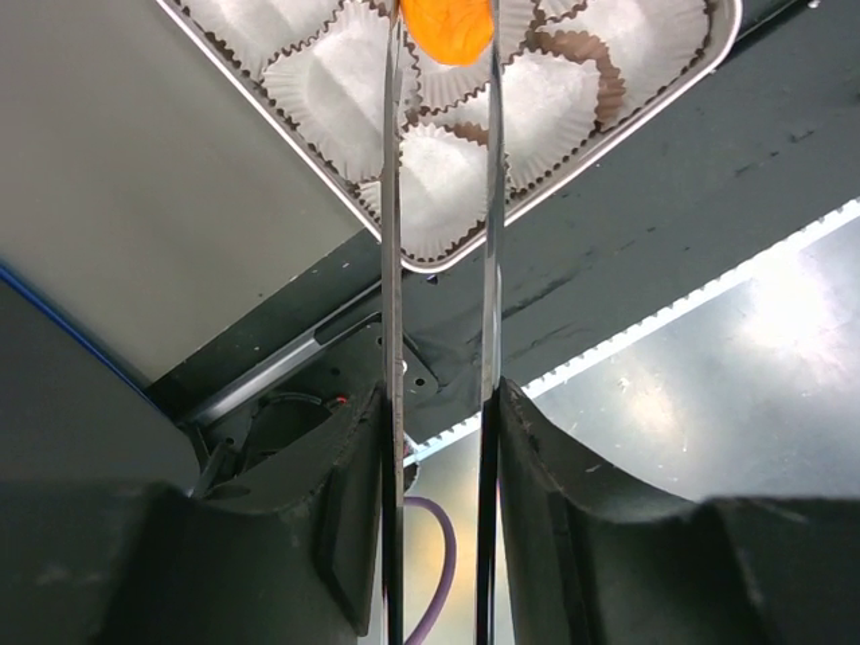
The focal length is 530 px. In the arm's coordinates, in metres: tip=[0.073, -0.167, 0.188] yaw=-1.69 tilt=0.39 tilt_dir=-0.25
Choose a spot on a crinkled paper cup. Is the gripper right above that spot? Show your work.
Crinkled paper cup: pixel (251, 27)
Going straight down, the gripper lands at: (427, 228)
Error right in the picture ≈ -0.079 m
Error up in the picture ≈ 0.096 m
Picture right, in the arm's axes = (cos(yaw), sin(yaw)) = (cos(-1.69), sin(-1.69)) = (-0.119, -0.993)
Picture up, in the arm's axes = (-sin(yaw), cos(yaw)) = (0.993, -0.119)
Move = error right · picture right + error up · picture up = -0.079 · (-0.119, -0.993) + 0.096 · (0.993, -0.119) = (0.105, 0.067) m
Target = tip + move = (0.073, -0.167) + (0.105, 0.067) = (0.178, -0.100) m
Length of the move = √(0.105² + 0.067²) = 0.125 m
Lined up (within 0.02 m)? 0.125 ≥ 0.02, so no
